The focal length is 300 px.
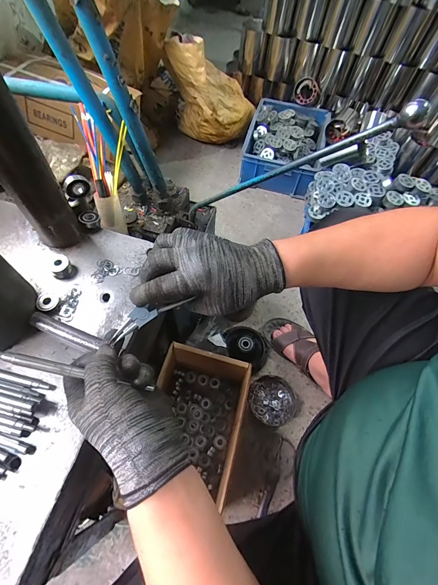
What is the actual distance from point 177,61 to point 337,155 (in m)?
0.651

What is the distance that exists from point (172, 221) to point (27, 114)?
618 mm

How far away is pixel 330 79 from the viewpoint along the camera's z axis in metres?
1.468

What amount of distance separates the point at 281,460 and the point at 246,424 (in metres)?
0.118

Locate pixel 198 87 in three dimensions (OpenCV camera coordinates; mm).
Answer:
(-73, -726, 1020)

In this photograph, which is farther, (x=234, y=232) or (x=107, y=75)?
(x=234, y=232)

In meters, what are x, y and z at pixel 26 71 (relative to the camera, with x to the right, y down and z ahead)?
(-0.551, -0.630, 0.815)

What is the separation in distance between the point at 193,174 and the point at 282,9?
0.726 m

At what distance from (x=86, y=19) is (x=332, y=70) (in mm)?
1460

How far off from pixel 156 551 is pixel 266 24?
1.712 m

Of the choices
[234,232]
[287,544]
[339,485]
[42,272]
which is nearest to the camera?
[339,485]

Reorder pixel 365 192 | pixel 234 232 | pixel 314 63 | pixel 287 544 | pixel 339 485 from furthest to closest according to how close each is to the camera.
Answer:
1. pixel 314 63
2. pixel 234 232
3. pixel 365 192
4. pixel 287 544
5. pixel 339 485

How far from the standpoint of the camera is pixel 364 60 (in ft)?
4.229

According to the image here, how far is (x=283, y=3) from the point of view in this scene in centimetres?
112.3

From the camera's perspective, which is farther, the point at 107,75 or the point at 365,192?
the point at 365,192

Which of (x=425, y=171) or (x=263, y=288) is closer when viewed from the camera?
(x=263, y=288)

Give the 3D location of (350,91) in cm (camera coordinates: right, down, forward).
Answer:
(71.7, -110.3, 159.9)

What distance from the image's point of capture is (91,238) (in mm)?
502

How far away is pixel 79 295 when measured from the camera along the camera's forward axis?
44.7 cm

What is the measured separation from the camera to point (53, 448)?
0.355 meters

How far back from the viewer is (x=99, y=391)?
0.880 feet

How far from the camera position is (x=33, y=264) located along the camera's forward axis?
468mm

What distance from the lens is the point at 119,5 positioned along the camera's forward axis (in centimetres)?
75.3
